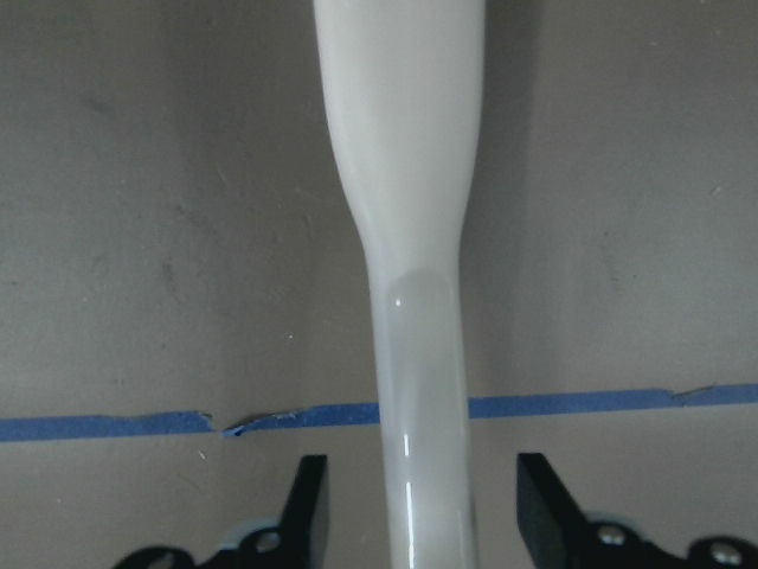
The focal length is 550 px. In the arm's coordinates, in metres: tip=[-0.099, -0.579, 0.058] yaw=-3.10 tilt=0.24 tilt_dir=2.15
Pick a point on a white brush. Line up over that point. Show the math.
White brush: pixel (400, 59)
Going straight down, the gripper lands at: (423, 486)
Error right in the image ~ -0.006 m
Error up in the image ~ 0.115 m
Image right, in the arm's axes = (cos(yaw), sin(yaw)) = (cos(-3.10), sin(-3.10)) = (-0.999, -0.042)
Image up, in the arm's axes = (-sin(yaw), cos(yaw)) = (0.042, -0.999)
Move = error right * image right + error up * image up = -0.006 * (-0.999, -0.042) + 0.115 * (0.042, -0.999) = (0.011, -0.115) m
New position = tip + move = (-0.099, -0.579) + (0.011, -0.115) = (-0.088, -0.694) m
Length of the move = sqrt(0.011**2 + (-0.115)**2) = 0.116 m
Lined up before moving (within 0.02 m)? 0.116 >= 0.02, so no
